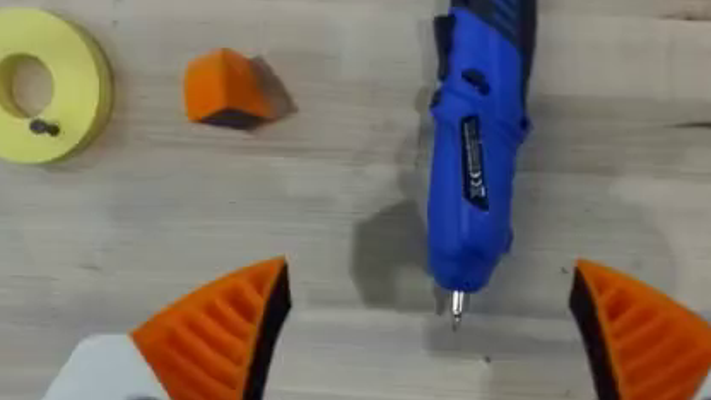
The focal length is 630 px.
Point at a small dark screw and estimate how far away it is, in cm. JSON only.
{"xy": [43, 127], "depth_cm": 35.5}
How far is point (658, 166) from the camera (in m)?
0.37
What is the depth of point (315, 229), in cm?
38.1
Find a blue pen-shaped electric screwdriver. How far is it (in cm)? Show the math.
Pixel: (484, 33)
Edge pixels: (435, 130), (527, 133)
Apparent size = sqrt((527 - 435)^2 + (133 - 130)^2) = 92 px
Physical size ≈ 5.1 cm
Depth = focal length * physical size / apparent size = 630 * 5.1 / 92 = 34.9 cm
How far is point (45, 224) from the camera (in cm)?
38.5
